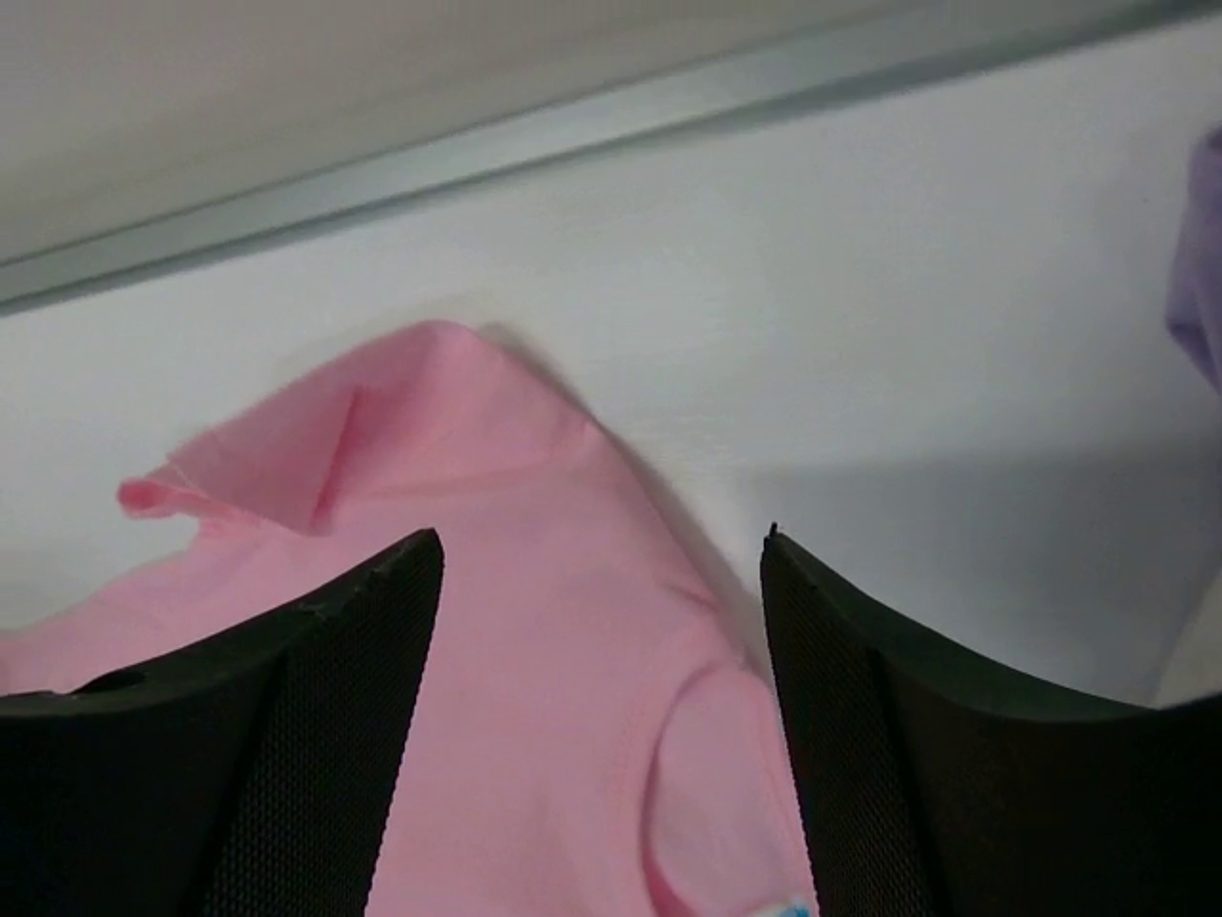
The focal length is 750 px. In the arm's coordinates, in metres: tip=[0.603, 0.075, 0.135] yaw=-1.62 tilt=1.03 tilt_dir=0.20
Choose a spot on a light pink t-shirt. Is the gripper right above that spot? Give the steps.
Light pink t-shirt: pixel (596, 772)
Going straight down, the gripper lands at: (742, 543)
Offset right in the picture ~ -0.054 m
Offset up in the picture ~ -0.082 m
Picture right, in the arm's axes = (cos(yaw), sin(yaw)) = (cos(-1.62), sin(-1.62)) = (-0.049, -0.999)
Picture up, in the arm's axes = (-sin(yaw), cos(yaw)) = (0.999, -0.049)
Move = offset right * picture right + offset up * picture up = -0.054 * (-0.049, -0.999) + (-0.082) * (0.999, -0.049) = (-0.079, 0.058) m
New position = tip + move = (0.603, 0.075) + (-0.079, 0.058) = (0.524, 0.133) m
Length of the move = sqrt((-0.079)**2 + 0.058**2) = 0.098 m
Lined up (within 0.02 m)? 0.098 >= 0.02, so no
